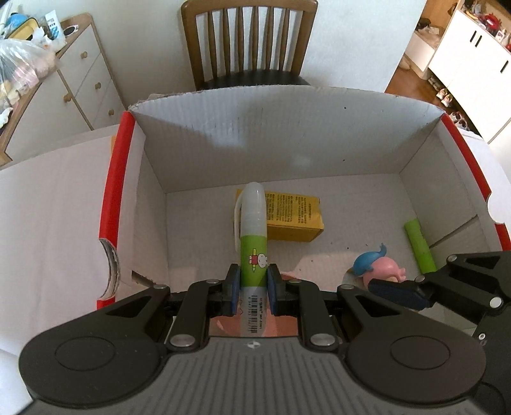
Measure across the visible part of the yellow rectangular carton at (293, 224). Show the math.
Real size ~ 4.0 cm
Edges: (292, 241), (295, 194)
Size in pixels = sqrt((295 - 292)**2 + (241 - 194)**2) = 47 px
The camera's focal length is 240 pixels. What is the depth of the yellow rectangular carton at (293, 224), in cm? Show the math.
Distance = focal length * real size / size in pixels = 240 * 4.0 / 47 = 20.4 cm
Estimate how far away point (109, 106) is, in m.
0.697
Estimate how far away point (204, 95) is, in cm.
14.0
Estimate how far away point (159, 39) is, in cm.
62.8
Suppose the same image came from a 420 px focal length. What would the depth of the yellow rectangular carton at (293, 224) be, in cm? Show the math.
Distance = focal length * real size / size in pixels = 420 * 4.0 / 47 = 35.7 cm
